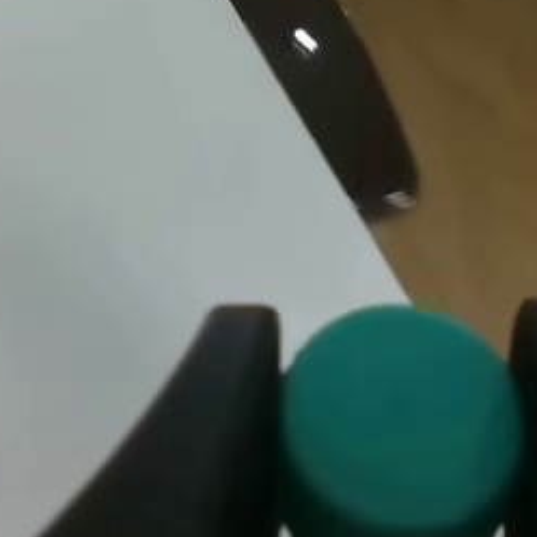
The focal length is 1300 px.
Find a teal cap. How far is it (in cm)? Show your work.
Pixel: (402, 443)
Edges: (283, 447), (520, 447)
Size in the image = 520 - 283 = 237 px
True size ≈ 2.0 cm
Depth = focal length · true size / size in the image = 1300 · 2.0 / 237 = 11.0 cm
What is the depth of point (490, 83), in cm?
287.7
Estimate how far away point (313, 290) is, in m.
0.620
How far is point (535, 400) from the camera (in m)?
0.105
